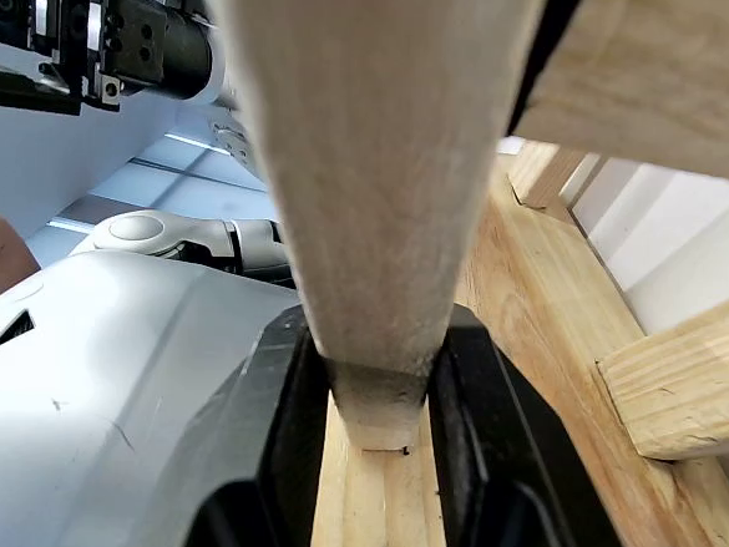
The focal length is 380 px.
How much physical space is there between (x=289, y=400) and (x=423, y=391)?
0.03m

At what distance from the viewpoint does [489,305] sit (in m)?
0.18

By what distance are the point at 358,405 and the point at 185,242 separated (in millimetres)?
319

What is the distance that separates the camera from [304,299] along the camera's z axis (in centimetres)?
5.9

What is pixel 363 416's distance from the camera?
89mm

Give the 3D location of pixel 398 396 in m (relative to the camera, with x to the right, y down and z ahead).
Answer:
(0.007, 0.026, 0.079)

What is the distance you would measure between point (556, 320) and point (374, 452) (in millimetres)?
119

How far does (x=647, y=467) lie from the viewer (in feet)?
0.46

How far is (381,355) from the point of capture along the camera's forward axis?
6.6 cm

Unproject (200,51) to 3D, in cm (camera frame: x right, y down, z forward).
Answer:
(-10.4, -13.9, 24.3)

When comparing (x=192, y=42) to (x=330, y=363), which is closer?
(x=330, y=363)

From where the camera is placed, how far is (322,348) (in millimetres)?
67

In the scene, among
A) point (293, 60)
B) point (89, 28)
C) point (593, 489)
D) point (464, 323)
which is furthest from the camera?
point (89, 28)

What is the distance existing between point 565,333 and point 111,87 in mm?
272

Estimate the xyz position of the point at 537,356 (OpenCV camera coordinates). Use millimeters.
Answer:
(78, 37, 169)

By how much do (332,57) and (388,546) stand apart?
0.12 meters

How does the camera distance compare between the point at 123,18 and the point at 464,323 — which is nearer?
the point at 464,323

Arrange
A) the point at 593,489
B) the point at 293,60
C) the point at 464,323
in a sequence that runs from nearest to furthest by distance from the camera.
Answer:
the point at 293,60, the point at 593,489, the point at 464,323

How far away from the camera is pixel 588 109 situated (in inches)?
1.54

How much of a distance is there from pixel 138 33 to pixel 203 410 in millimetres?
236

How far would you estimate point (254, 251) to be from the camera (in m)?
0.39

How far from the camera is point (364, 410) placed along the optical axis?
86 millimetres

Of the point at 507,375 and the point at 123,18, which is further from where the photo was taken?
the point at 123,18
